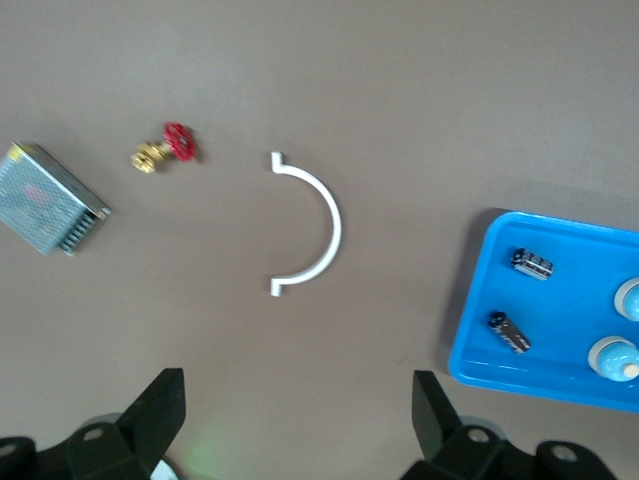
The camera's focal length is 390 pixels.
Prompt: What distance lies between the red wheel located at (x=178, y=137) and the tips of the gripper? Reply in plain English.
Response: From the end effector fingertips to the red wheel located at (x=178, y=137) it is 16.2 in.

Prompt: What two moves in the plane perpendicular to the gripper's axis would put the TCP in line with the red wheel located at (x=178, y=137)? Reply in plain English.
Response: To center the red wheel located at (x=178, y=137) on the tool axis, the gripper moves 6.7 in to the left and 6.6 in up.

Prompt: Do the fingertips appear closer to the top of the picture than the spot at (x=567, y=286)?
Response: No.

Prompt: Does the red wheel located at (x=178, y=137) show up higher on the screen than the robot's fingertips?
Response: Yes.

